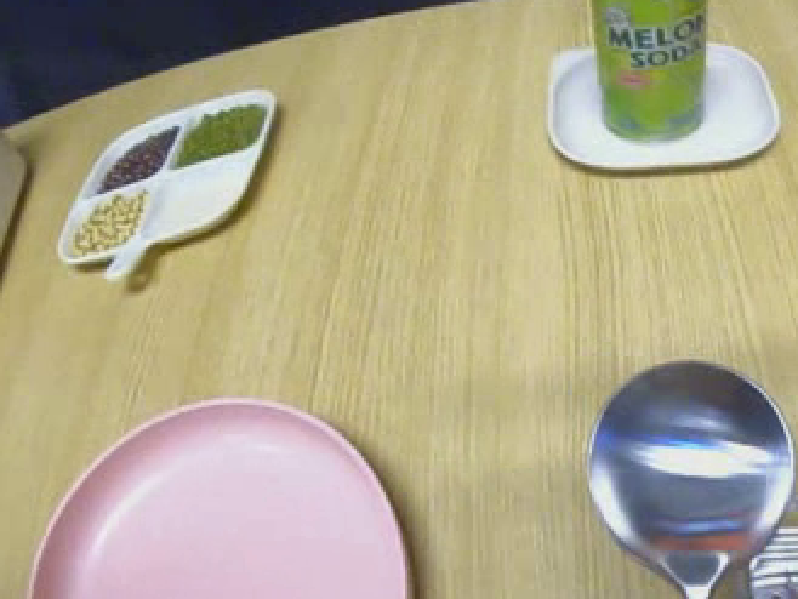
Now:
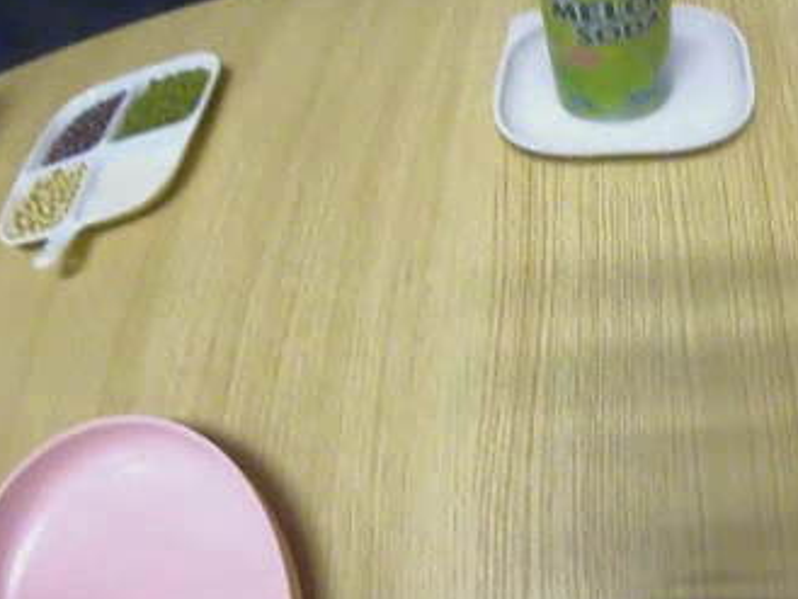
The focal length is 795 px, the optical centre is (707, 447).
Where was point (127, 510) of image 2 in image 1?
[224, 483]
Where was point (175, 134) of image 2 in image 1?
[239, 161]
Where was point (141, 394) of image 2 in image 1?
[224, 389]
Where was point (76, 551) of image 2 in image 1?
[166, 525]
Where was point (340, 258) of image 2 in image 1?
[417, 263]
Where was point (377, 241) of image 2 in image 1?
[450, 248]
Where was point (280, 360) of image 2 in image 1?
[365, 351]
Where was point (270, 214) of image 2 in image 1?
[342, 229]
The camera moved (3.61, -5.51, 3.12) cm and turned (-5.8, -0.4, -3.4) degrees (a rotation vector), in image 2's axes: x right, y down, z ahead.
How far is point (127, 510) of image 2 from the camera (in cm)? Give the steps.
Same point in image 1: (224, 483)
Lens distortion: too large to triangulate
Depth by eye ≈ 29.2 cm
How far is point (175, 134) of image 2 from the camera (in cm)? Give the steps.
Same point in image 1: (239, 161)
Lens distortion: too large to triangulate
Depth by eye ≈ 37.0 cm
